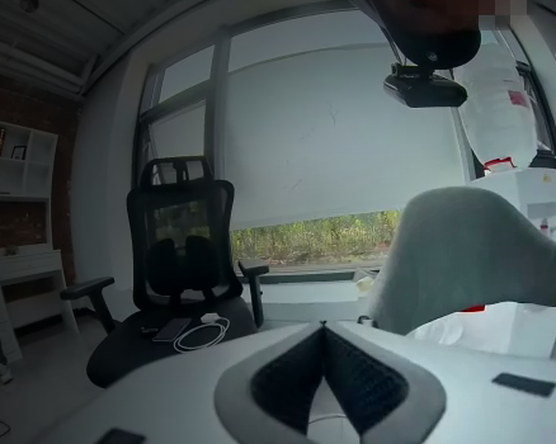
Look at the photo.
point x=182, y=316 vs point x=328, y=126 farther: point x=328, y=126
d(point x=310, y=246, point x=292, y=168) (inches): 20
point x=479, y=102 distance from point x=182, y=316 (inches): 52
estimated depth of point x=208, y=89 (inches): 52
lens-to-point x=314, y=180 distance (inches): 45
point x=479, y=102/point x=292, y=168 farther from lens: point x=292, y=168
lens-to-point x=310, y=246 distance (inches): 47
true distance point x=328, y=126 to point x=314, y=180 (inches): 14
